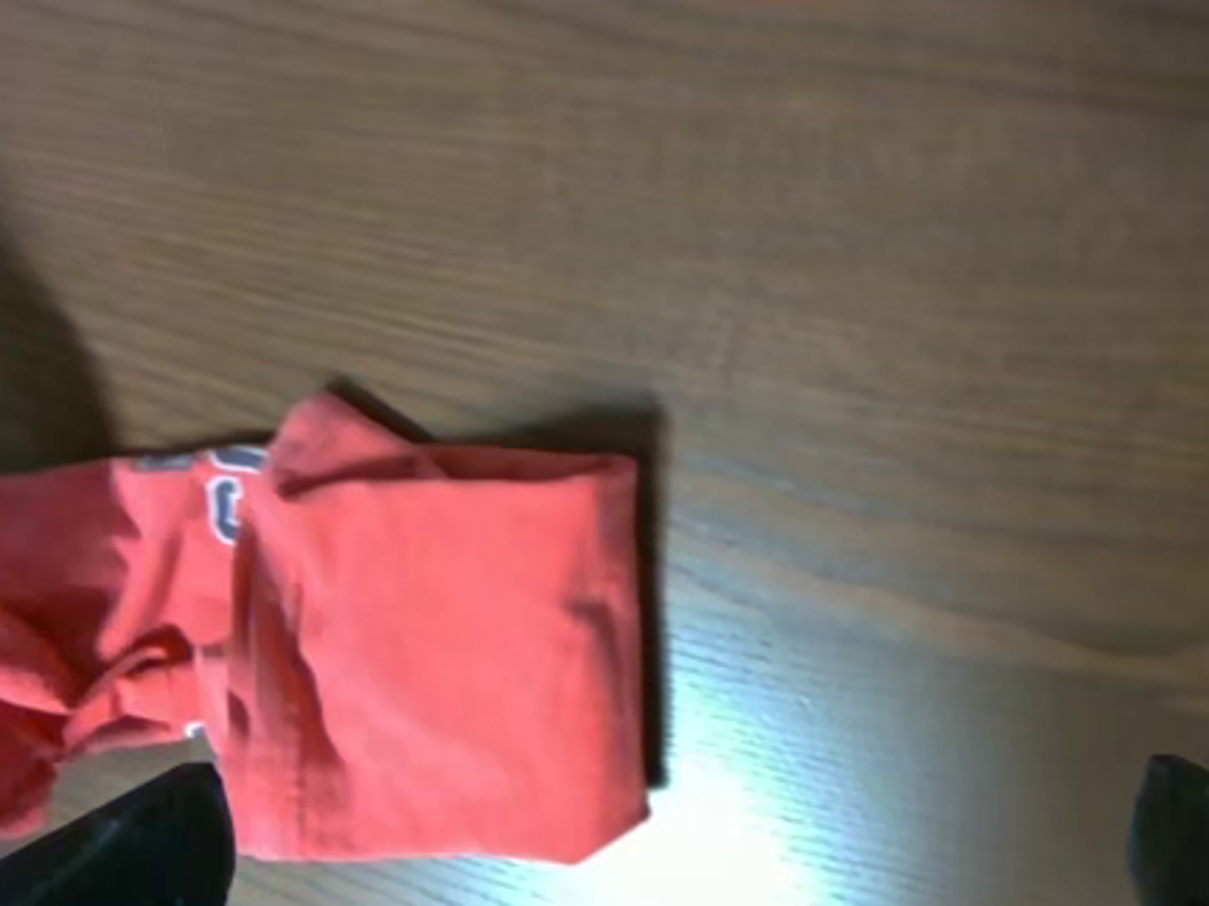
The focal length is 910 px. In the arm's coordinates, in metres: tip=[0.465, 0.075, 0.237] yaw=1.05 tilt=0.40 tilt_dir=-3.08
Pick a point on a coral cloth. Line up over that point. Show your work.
Coral cloth: at (349, 593)
Spot straight below the gripper: (830, 533)
Error right in the picture: about -0.183 m
Error up in the picture: about -0.027 m
Picture right, in the arm's axes = (cos(yaw), sin(yaw)) = (cos(1.05), sin(1.05)) = (0.498, 0.867)
Picture up, in the arm's axes = (-sin(yaw), cos(yaw)) = (-0.867, 0.498)
Move = error right * picture right + error up * picture up = -0.183 * (0.498, 0.867) + (-0.027) * (-0.867, 0.498) = (-0.068, -0.172) m
Goal = tip + move = (0.465, 0.075) + (-0.068, -0.172) = (0.397, -0.097) m
Length of the move = sqrt((-0.068)^2 + (-0.172)^2) = 0.185 m
Lined up before moving (within 0.02 m)? 0.185 >= 0.02, so no
